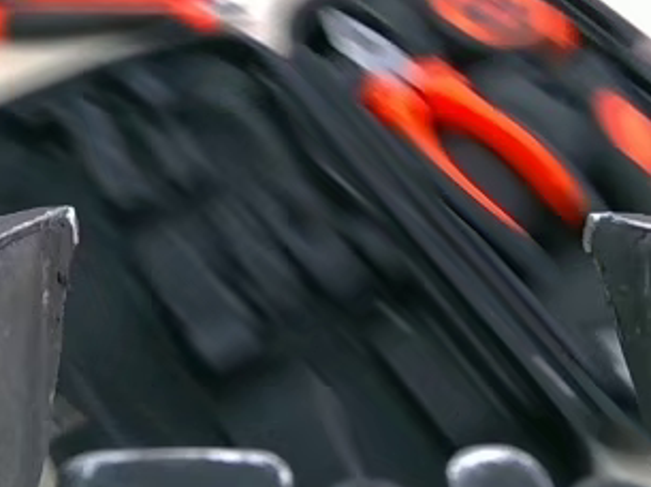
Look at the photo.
- depth of the surface at x=86, y=423
In centimeters, please. Roughly is fine.
- 25 centimetres.
- Of the surface at x=649, y=317 and the surface at x=242, y=129, which is a longer way from the camera?
- The surface at x=242, y=129.
- What's the camera's distance to the surface at x=18, y=178 in centimeters? Roughly is fine.
- 31 centimetres.
